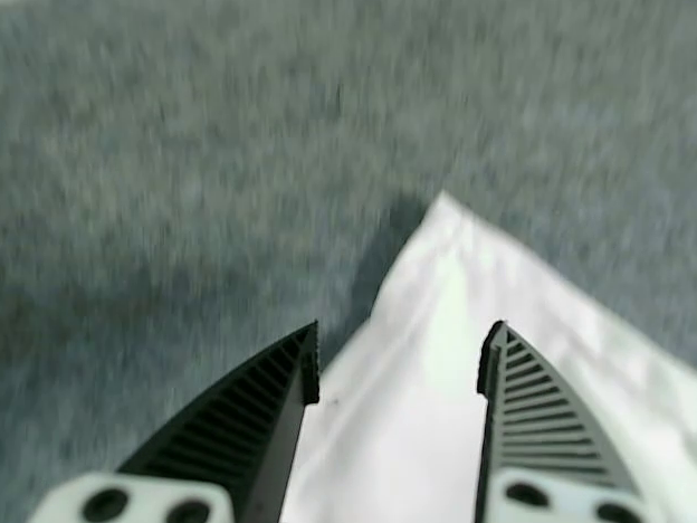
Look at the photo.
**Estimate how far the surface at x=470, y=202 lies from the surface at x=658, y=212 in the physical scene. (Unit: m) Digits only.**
0.084

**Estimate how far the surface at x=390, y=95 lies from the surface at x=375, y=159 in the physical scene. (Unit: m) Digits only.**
0.032

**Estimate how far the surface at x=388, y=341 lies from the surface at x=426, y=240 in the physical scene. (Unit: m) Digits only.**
0.047

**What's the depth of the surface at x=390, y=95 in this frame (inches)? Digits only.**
9.2

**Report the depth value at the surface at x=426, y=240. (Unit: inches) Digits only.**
8.7

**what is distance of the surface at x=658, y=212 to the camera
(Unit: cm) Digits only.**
22.7

